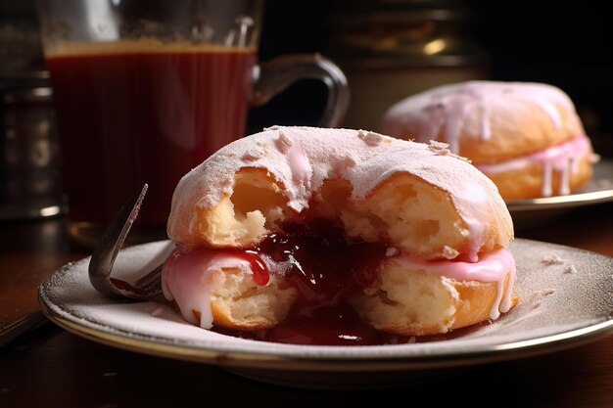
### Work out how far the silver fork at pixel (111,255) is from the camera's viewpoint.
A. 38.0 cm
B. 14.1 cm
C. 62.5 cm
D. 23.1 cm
A. 38.0 cm

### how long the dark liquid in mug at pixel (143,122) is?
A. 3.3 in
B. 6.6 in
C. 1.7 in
A. 3.3 in

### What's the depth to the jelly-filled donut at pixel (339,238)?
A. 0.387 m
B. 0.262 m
A. 0.387 m

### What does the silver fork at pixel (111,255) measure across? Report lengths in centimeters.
2.6 cm.

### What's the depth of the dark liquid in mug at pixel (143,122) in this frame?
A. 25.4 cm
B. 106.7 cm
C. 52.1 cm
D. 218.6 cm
C. 52.1 cm

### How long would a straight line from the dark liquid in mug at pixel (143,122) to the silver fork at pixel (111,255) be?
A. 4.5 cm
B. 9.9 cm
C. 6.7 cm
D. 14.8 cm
D. 14.8 cm

